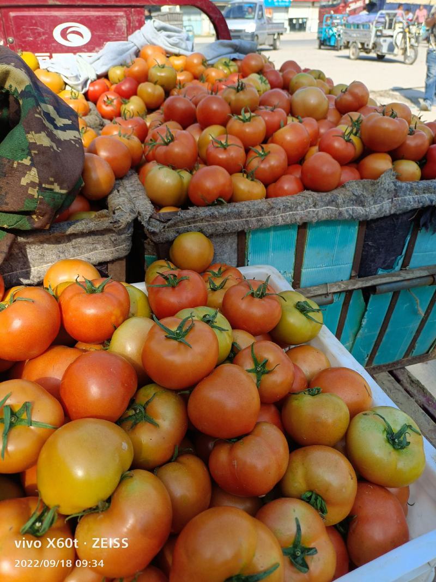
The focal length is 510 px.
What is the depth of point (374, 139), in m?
0.917
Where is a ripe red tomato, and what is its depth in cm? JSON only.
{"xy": [375, 523], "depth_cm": 51.5}
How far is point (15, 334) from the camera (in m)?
0.550
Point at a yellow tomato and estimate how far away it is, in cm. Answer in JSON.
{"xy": [138, 302], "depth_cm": 65.5}
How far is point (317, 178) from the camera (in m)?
0.879
